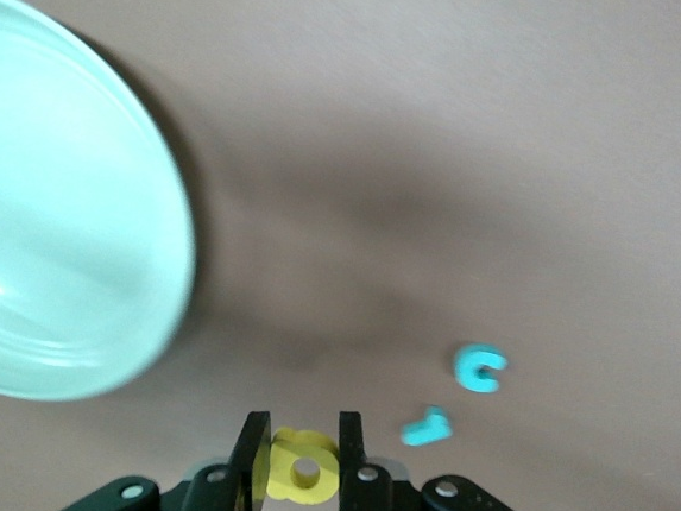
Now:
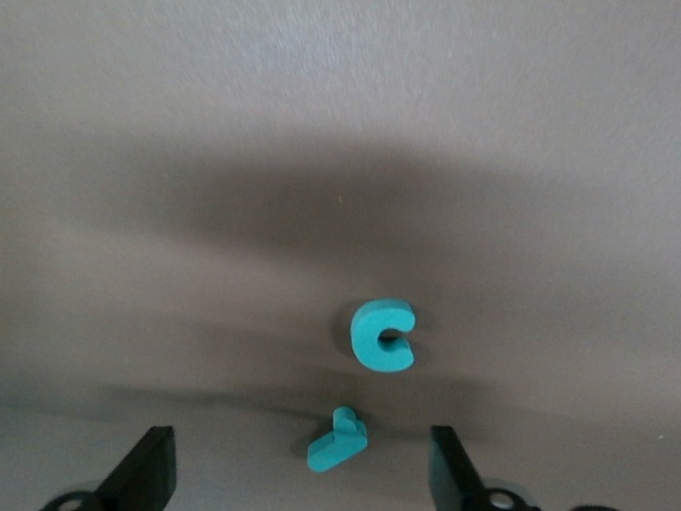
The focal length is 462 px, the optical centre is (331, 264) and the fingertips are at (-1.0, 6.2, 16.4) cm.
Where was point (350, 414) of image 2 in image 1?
[439, 412]
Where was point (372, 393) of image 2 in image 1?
[461, 403]
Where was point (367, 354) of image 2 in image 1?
[467, 378]
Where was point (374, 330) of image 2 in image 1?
[474, 364]
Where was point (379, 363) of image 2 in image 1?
[472, 384]
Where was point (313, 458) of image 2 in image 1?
[406, 435]
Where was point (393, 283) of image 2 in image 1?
[494, 336]
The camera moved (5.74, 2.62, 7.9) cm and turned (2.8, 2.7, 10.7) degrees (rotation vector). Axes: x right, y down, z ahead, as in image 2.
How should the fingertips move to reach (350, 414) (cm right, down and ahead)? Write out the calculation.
Match in image 1: (439, 412)
Lens distortion: small
Without the rotation = (439, 412) rotated by (-2.8, -2.7, -10.7) degrees = (446, 414)
Disparity in x = 446 − 350 = 96 px
Pixels from centre = 446 − 331 = 115 px
Depth = (focal length × move right − pixels from centre × move ahead) ÷ disparity = (462 × 5.74 − 115 × 7.9) ÷ 96 = (2651.88 − 908.5) ÷ 96 = 1743.38 ÷ 96 = 18.2 cm
Right of the camera = (x − centre x) × depth ÷ focal length = (350 − 331) × 18.2 ÷ 462 = 0.7 cm
Down from the camera = (y − centre y) × depth ÷ focal length = (414 − 264) × 18.2 ÷ 462 = 5.9 cm
Offset = (right, down, depth) − fingertips = (0.7, 5.9, 18.2) − (-1.0, 6.2, 16.4) = (1.7, -0.3, 1.8) cm
Is that point where the fingertips would close? no
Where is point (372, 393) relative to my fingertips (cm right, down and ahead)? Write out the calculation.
Match in image 1: (461, 403)
Lens distortion: small
Without the rotation = (461, 403) rotated by (-2.8, -2.7, -10.7) degrees = (465, 401)
Disparity in x = 465 − 372 = 93 px
Pixels from centre = 465 − 331 = 134 px
Depth = (focal length × move right − pixels from centre × move ahead) ÷ disparity = (462 × 5.74 − 134 × 7.9) ÷ 93 = (2651.88 − 1058.6) ÷ 93 = 1593.28 ÷ 93 = 17.1 cm
Right of the camera = (x − centre x) × depth ÷ focal length = (372 − 331) × 17.1 ÷ 462 = 1.5 cm
Down from the camera = (y − centre y) × depth ÷ focal length = (393 − 264) × 17.1 ÷ 462 = 4.8 cm
Offset = (right, down, depth) − fingertips = (1.5, 4.8, 17.1) − (-1.0, 6.2, 16.4) = (2.5, -1.4, 0.7) cm
Is that point where the fingertips would close? maybe
